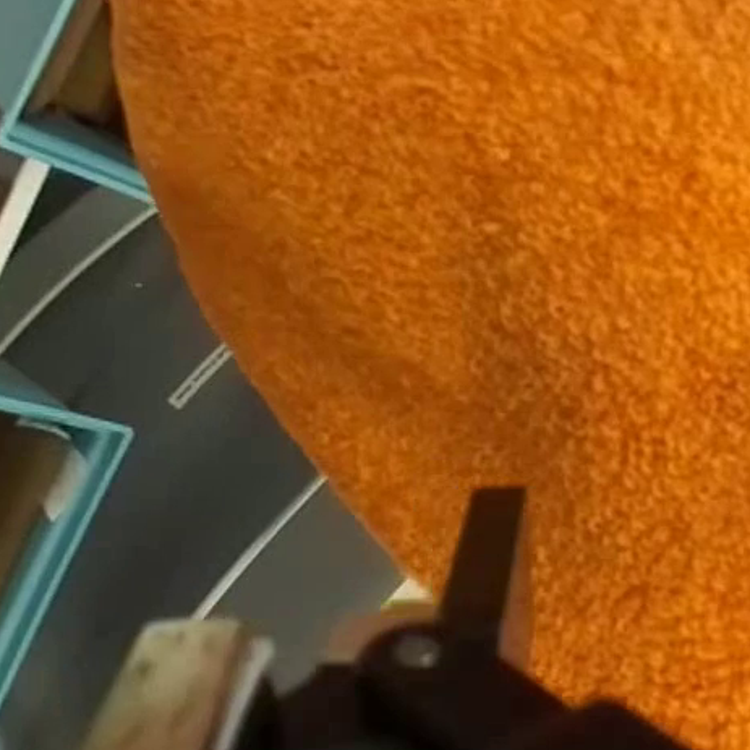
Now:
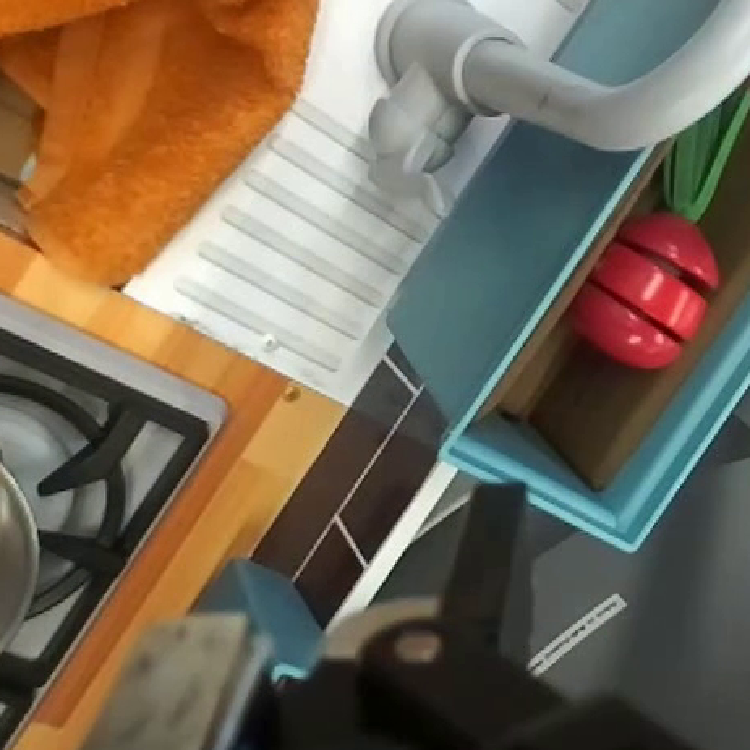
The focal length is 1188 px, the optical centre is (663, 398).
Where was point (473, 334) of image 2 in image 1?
[18, 27]
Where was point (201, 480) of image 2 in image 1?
out of view
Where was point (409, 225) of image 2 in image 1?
out of view
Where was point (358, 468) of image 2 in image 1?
out of view
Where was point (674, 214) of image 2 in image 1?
out of view
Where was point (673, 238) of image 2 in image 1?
out of view
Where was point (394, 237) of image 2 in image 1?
out of view
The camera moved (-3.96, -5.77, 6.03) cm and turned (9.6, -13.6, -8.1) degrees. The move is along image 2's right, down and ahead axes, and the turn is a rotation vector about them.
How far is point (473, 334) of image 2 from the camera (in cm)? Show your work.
In image 1: (18, 27)
Lens distortion: small
With the camera's turn undone = (18, 27) rotated by (-9.6, 13.6, 8.1) degrees = (400, 201)
Disparity in y = 201 - 334 = -133 px
Pixels from centre = 201 - 398 = -197 px
Depth = (focal length · move down - pixels from centre · move ahead) / disparity = (1188 · (-5.77) - (-197) · 6.03) / (-133) = (-6854.76 - (-1187.91)) / (-133) = -5666.85 / (-133) = 42.6 cm
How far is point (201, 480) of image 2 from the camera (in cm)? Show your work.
In image 1: out of view, so can't triangulate
Estimated depth ≈ 53.5 cm
